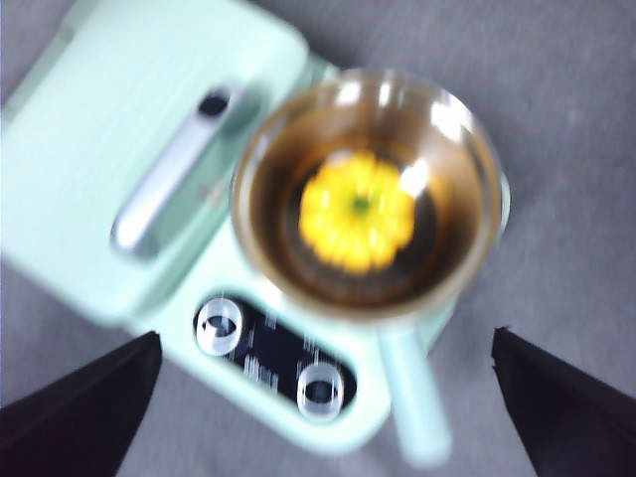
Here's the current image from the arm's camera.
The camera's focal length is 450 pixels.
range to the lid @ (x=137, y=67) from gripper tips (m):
0.282
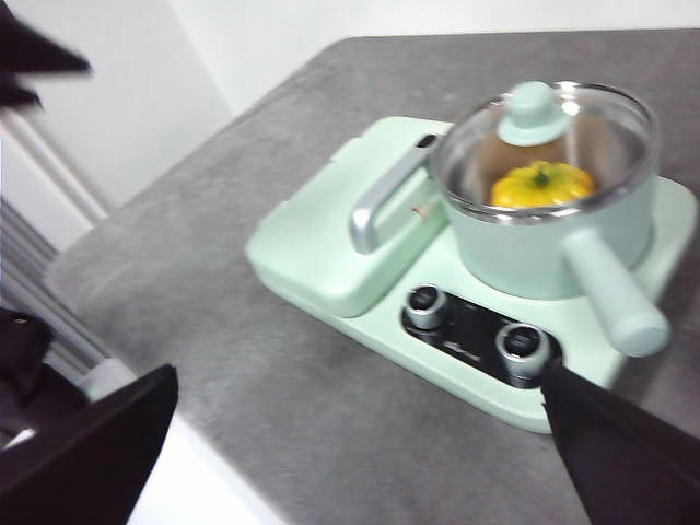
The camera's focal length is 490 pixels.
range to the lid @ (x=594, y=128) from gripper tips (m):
0.352
